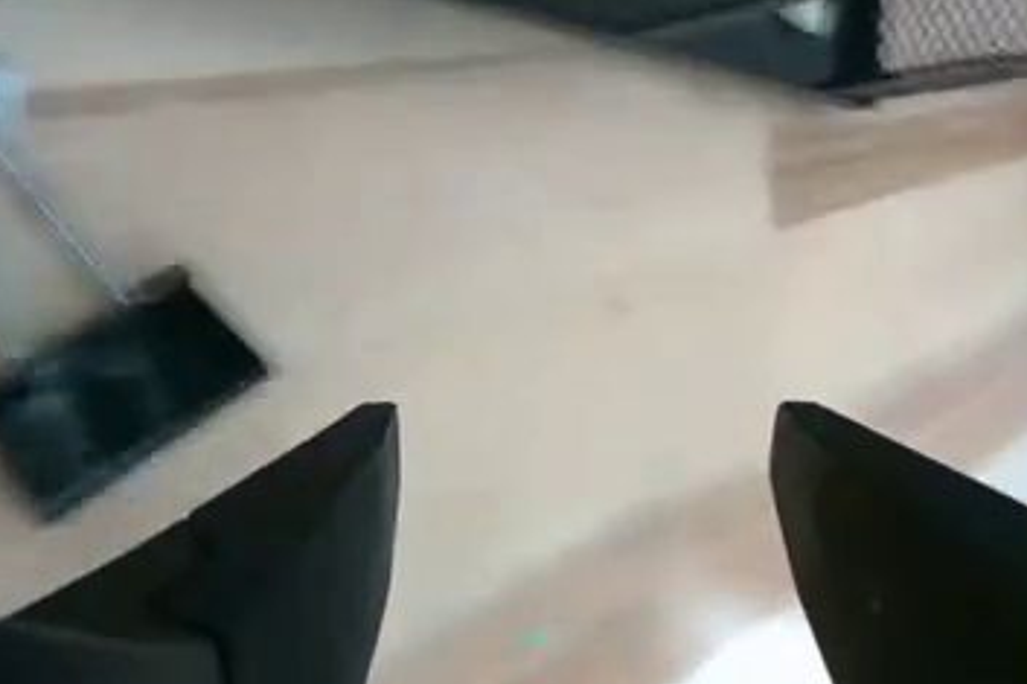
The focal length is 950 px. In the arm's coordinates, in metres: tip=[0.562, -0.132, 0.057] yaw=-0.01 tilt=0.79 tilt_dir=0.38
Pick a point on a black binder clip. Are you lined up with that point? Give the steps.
Black binder clip: pixel (97, 394)
Going straight down, the gripper lands at: (346, 390)
Error right in the image ≈ -0.039 m
Error up in the image ≈ 0.006 m
Image right, in the arm's axes = (cos(yaw), sin(yaw)) = (cos(-0.01), sin(-0.01)) = (1.000, -0.010)
Image up, in the arm's axes = (-sin(yaw), cos(yaw)) = (0.010, 1.000)
Move = error right × image right + error up × image up = -0.039 × (1.000, -0.010) + 0.006 × (0.010, 1.000) = (-0.039, 0.006) m
Goal = tip + move = (0.562, -0.132) + (-0.039, 0.006) = (0.523, -0.126) m
Distance to move = √((-0.039)² + 0.006²) = 0.039 m
Lined up (within 0.02 m)? 0.039 ≥ 0.02, so no
